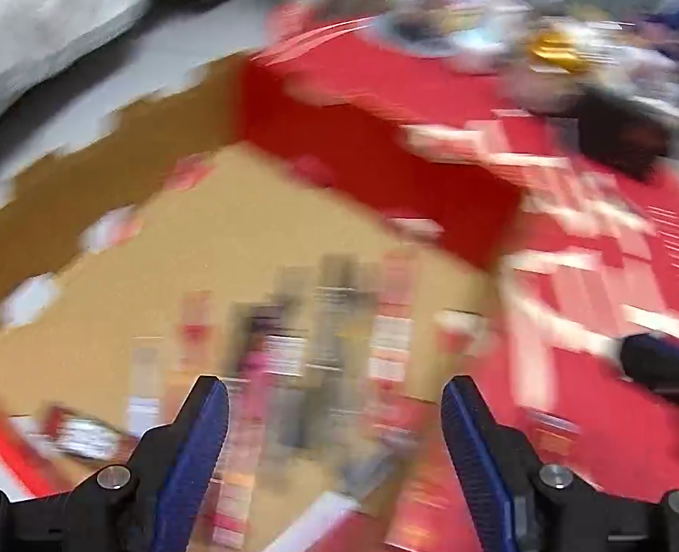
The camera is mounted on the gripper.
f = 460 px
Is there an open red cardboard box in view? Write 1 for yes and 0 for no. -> 1
